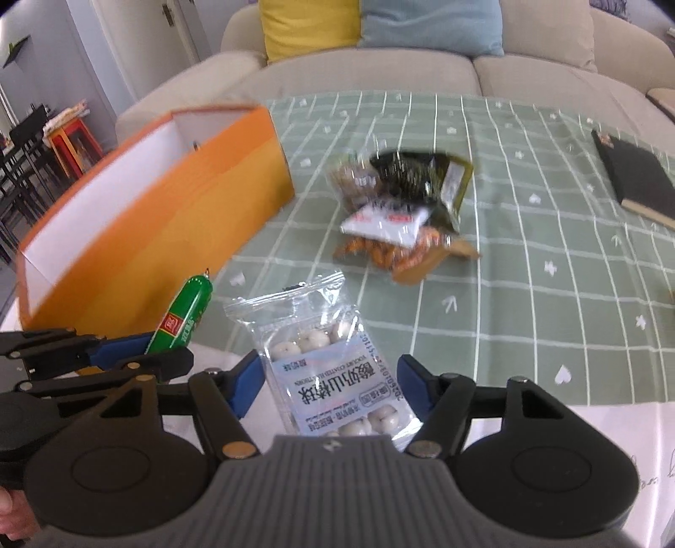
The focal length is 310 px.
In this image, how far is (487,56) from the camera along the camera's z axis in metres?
0.610

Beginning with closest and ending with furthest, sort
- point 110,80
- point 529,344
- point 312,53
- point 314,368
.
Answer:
point 314,368
point 529,344
point 312,53
point 110,80

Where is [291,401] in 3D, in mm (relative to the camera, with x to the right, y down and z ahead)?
(-16, 46, 118)

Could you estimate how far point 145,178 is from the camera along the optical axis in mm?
372

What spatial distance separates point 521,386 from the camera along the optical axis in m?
0.076

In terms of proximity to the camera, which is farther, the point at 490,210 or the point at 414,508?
the point at 490,210

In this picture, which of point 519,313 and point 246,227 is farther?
point 246,227

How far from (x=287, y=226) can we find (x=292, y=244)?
1.18 inches

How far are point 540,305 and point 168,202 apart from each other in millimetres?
308

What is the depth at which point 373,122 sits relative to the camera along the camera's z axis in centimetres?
44.1

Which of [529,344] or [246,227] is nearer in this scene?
[529,344]

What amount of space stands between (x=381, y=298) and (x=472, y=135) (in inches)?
11.67

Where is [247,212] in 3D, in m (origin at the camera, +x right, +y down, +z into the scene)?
(-0.086, -0.071, 0.299)

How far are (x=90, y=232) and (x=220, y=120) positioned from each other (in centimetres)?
23.0

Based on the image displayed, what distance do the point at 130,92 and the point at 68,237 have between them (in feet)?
7.302

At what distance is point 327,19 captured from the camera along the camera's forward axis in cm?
75.7

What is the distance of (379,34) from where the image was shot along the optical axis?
2.318ft

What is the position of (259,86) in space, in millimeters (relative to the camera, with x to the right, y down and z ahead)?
(-190, -506, 678)

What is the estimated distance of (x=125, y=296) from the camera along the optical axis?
219mm

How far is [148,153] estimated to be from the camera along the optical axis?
0.359m

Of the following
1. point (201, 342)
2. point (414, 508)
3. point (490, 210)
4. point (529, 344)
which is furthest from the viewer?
point (490, 210)

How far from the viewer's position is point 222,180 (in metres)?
0.259

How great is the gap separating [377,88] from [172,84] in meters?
0.696
